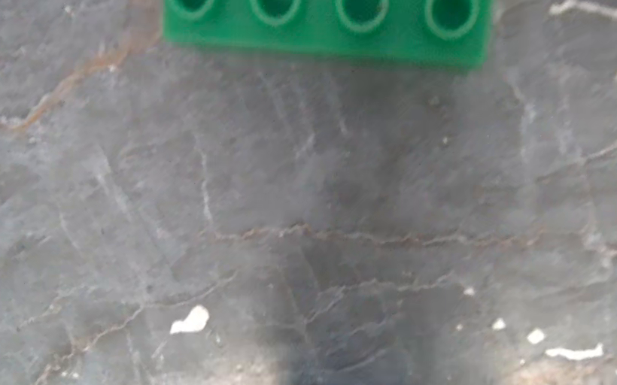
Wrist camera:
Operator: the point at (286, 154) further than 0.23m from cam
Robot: No
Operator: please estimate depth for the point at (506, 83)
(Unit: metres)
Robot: 0.115m
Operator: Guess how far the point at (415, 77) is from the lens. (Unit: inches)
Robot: 4.6in
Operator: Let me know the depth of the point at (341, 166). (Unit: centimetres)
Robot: 12.3cm
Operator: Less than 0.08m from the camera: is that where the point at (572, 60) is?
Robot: No
